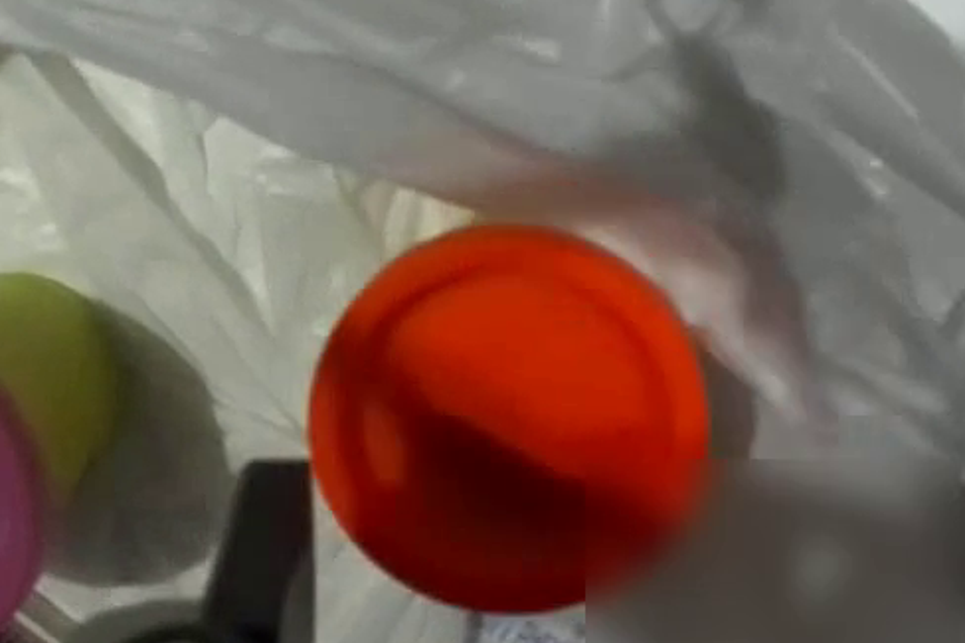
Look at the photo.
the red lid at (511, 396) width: 5.0 cm
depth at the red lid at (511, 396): 18.5 cm
